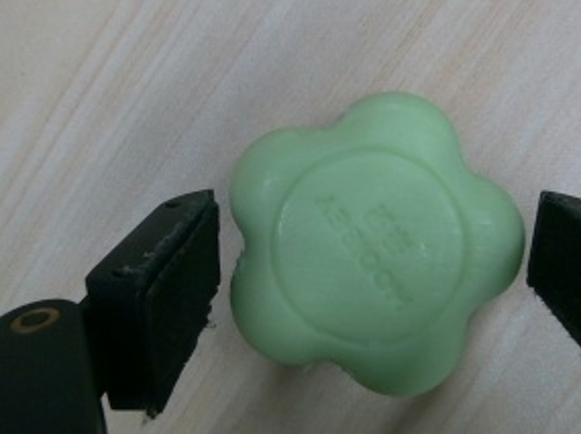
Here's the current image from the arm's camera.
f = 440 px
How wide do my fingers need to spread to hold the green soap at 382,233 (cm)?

5.7 cm.

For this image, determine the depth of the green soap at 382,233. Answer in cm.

8.7 cm.

